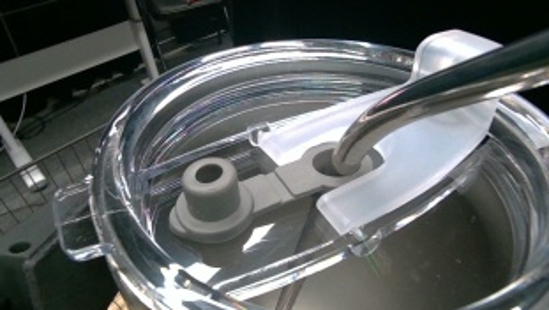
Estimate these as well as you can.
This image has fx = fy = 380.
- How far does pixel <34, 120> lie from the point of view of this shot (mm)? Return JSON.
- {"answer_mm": 1982}
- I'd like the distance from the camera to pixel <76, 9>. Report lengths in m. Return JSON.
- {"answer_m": 1.777}
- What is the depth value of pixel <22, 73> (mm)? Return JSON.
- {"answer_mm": 1697}
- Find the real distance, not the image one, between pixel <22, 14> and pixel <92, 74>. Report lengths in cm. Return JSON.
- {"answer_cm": 55.4}
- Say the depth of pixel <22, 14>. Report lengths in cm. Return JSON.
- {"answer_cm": 165.8}
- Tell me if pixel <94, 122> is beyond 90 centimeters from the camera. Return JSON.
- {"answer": true}
